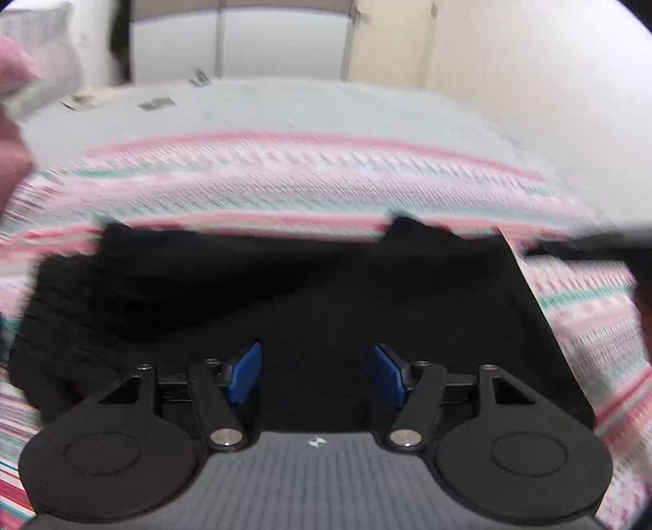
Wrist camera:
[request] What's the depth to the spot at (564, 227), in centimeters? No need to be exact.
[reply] 44
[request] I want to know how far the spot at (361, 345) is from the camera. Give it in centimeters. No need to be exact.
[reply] 23
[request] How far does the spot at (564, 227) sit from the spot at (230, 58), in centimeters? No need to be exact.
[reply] 200
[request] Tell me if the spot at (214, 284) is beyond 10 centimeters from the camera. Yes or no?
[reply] yes
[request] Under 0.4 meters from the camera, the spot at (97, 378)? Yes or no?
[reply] yes
